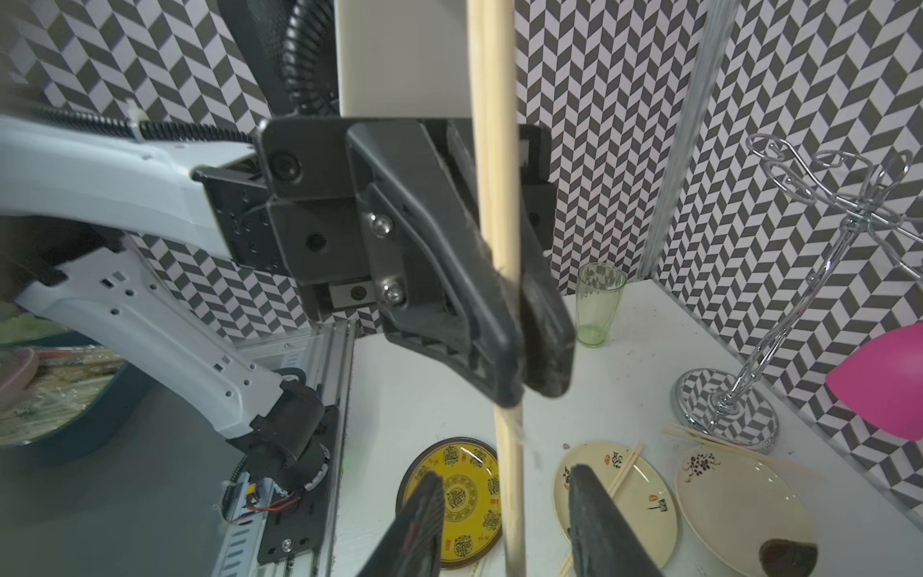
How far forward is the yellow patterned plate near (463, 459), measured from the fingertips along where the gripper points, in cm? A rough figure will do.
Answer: 26 cm.
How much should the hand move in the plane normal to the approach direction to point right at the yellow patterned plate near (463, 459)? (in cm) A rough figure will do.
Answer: 4 cm to the left, 31 cm down.
